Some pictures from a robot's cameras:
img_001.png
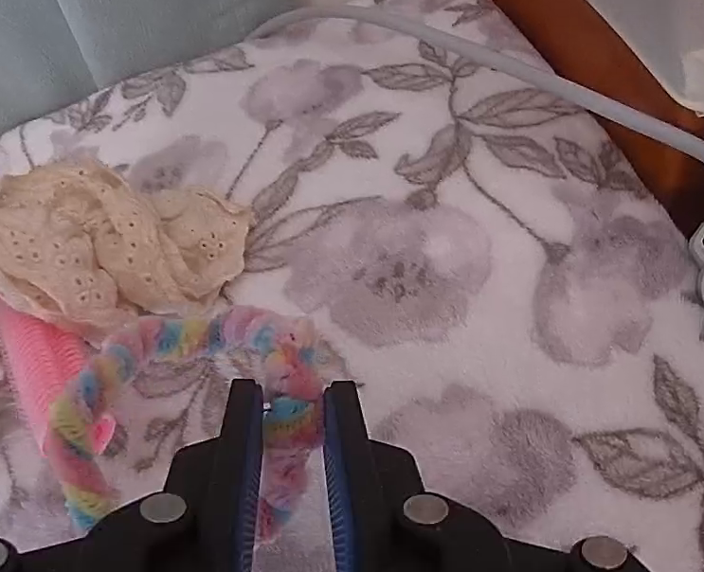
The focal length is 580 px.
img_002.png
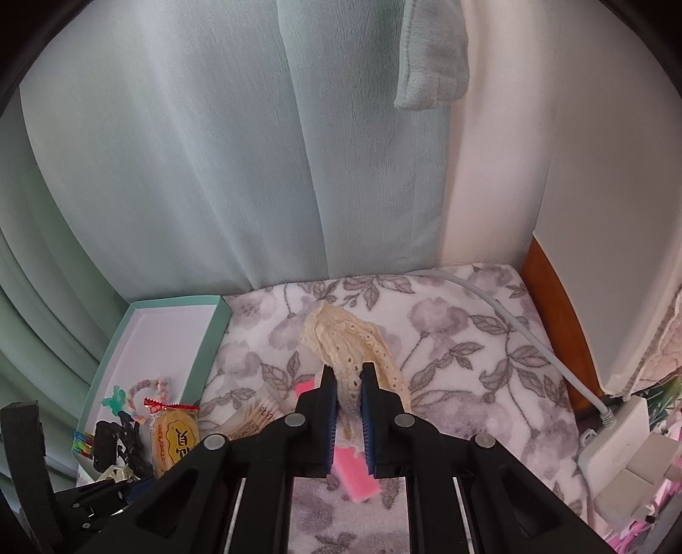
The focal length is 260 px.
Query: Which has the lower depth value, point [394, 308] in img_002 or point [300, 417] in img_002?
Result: point [300, 417] in img_002
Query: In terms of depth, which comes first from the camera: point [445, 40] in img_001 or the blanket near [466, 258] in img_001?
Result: blanket near [466, 258] in img_001
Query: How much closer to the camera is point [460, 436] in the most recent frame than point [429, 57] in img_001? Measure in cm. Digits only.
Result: 9.6
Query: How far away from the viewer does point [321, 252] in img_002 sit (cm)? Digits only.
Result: 28.3
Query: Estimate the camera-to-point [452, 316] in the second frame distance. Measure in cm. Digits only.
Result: 25.1
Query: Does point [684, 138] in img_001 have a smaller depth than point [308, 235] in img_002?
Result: yes
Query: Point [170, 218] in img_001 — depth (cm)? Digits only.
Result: 22.3
